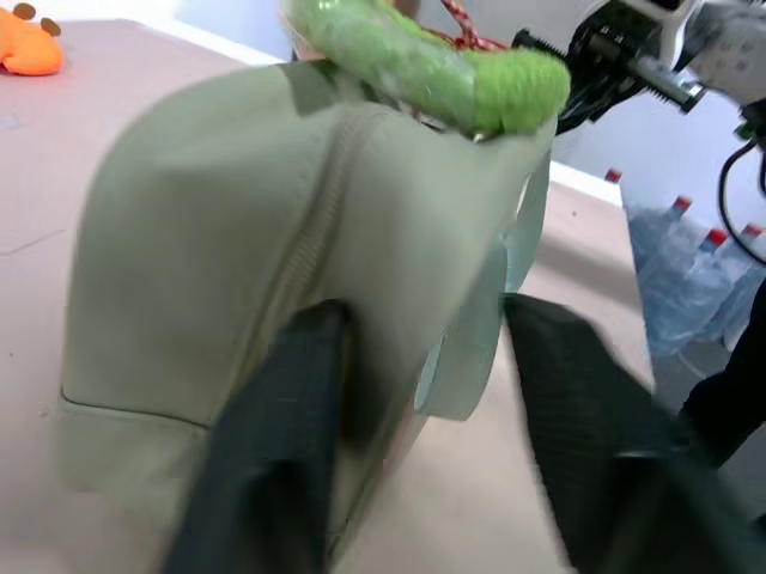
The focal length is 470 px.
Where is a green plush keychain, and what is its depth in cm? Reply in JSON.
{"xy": [493, 92], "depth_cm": 11.3}
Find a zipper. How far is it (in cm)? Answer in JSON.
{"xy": [293, 281], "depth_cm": 10.1}
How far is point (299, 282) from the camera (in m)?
0.101
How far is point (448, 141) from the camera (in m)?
0.106
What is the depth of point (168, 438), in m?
0.119
